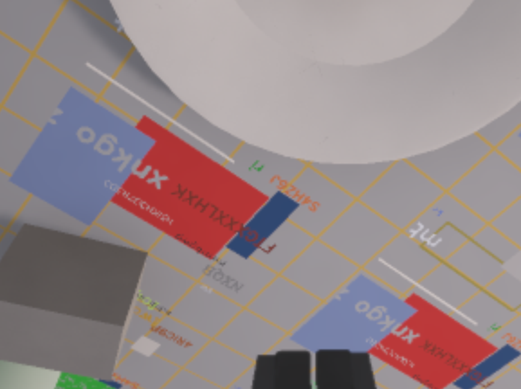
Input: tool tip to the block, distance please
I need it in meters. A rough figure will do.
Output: 0.21 metres
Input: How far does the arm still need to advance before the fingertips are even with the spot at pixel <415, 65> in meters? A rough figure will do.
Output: 0.18 metres
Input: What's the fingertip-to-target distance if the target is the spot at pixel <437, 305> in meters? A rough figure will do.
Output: 0.26 metres
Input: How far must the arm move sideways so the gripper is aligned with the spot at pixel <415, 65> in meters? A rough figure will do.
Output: 0.05 metres to the right
